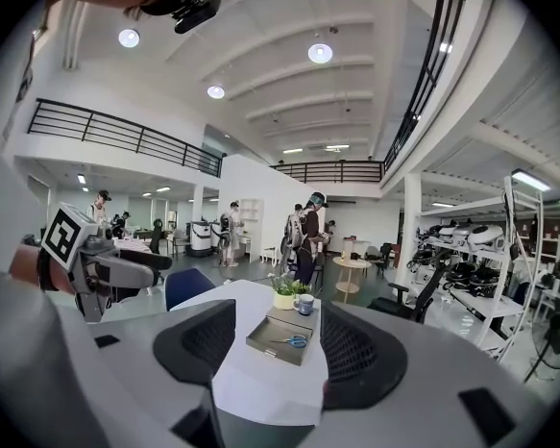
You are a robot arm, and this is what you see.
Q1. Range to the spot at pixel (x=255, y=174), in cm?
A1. 455.4 cm

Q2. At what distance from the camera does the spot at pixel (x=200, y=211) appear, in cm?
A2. 476.4 cm

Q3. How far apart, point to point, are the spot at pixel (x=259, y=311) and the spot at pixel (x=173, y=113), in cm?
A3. 602.4 cm

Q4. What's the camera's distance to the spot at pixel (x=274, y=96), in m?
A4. 4.875 m

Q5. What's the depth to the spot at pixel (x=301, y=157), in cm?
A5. 857.7 cm

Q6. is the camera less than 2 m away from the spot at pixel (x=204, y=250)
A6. nope

